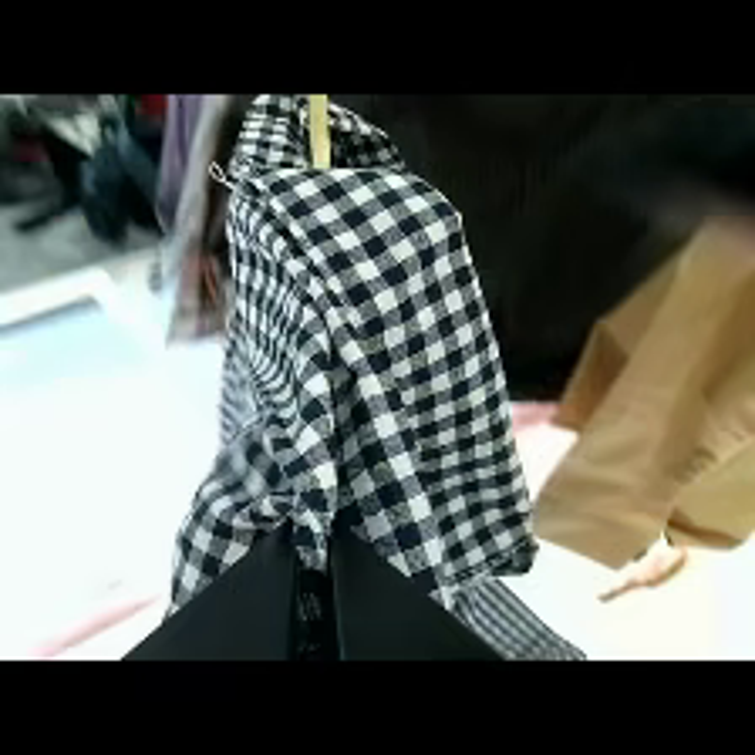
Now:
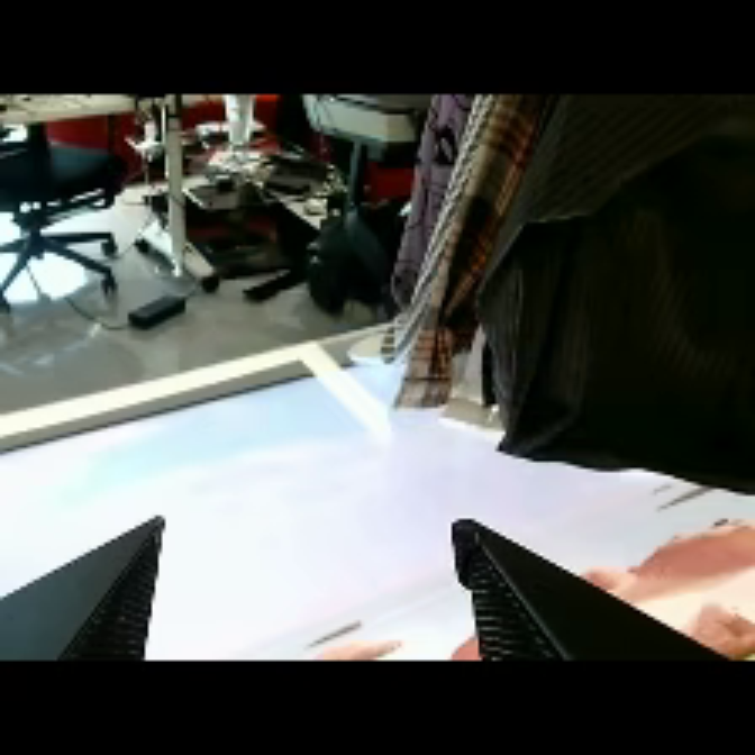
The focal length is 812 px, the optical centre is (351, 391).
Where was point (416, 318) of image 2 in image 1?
[181, 244]
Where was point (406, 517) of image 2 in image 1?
[179, 467]
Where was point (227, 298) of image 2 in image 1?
out of view
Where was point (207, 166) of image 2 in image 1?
out of view
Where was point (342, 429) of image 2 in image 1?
[105, 374]
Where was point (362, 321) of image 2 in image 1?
[146, 252]
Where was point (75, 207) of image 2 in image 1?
out of view
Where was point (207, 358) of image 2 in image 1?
out of view
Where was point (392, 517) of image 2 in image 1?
[163, 468]
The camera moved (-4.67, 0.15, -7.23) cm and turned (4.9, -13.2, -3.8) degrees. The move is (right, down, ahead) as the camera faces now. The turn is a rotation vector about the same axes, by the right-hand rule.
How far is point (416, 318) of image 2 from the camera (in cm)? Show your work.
Match in image 1: (181, 244)
Lens distortion: small
Without the rotation = (181, 244) rotated by (-4.9, 13.2, 3.8) degrees = (379, 313)
Disparity in x = 379 - 416 = -37 px
Pixels from centre = 379 - 351 = 28 px
Depth = (focal length * move right - pixels from centre * move ahead) / disparity = (812 * (-4.67) - 28 * (-7.23)) / (-37) = (-3792.04 - (-202.44)) / (-37) = -3589.6 / (-37) = 97.0 cm
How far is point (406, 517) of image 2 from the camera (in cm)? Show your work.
Match in image 1: (179, 467)
Lens distortion: small
Without the rotation = (179, 467) rotated by (-4.9, 13.2, 3.8) degrees = (361, 530)
Disparity in x = 361 - 406 = -45 px
Pixels from centre = 361 - 351 = 10 px
Depth = (focal length * move right - pixels from centre * move ahead) / disparity = (812 * (-4.67) - 10 * (-7.23)) / (-45) = (-3792.04 - (-72.3)) / (-45) = -3719.74 / (-45) = 82.7 cm
